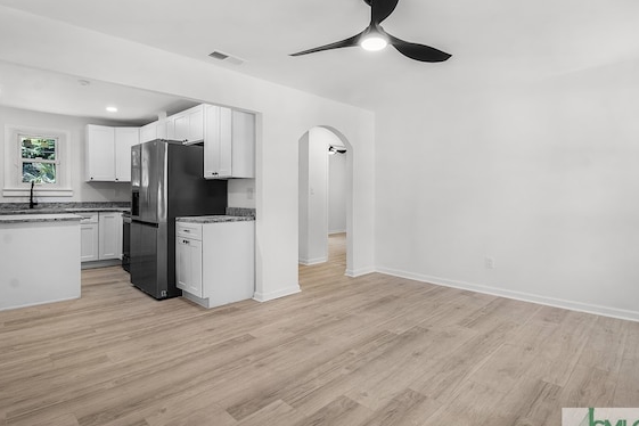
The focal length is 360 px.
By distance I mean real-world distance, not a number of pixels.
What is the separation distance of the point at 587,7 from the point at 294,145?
2.82 metres

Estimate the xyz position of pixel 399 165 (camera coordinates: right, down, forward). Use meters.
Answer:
(1.14, -0.68, 5.12)

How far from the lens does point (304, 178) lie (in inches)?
243

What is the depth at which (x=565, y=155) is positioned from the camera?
3.72 m

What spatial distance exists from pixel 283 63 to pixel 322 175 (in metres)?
3.36

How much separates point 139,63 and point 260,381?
105 inches

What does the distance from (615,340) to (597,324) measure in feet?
1.27

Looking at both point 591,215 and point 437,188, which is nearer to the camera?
point 591,215

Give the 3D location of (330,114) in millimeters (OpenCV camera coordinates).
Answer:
(148, -1297, 4684)

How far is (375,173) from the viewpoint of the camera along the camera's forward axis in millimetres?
5420

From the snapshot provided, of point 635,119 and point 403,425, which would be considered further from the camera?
point 635,119

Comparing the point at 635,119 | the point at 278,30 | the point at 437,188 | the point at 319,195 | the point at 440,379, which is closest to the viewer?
the point at 440,379

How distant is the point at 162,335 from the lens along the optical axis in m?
2.91

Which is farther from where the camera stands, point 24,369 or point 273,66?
point 273,66

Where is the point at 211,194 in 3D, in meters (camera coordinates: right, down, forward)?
(-1.32, -0.23, 4.31)

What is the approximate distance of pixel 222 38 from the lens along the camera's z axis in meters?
2.89

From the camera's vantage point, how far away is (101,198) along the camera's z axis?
6249 millimetres

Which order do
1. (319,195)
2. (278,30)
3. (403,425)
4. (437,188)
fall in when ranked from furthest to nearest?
(319,195) → (437,188) → (278,30) → (403,425)

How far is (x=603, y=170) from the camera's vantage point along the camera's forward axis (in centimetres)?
352

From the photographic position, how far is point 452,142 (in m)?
4.56

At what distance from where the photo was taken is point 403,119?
504cm

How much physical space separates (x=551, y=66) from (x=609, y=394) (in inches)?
115

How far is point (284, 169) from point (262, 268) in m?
1.15
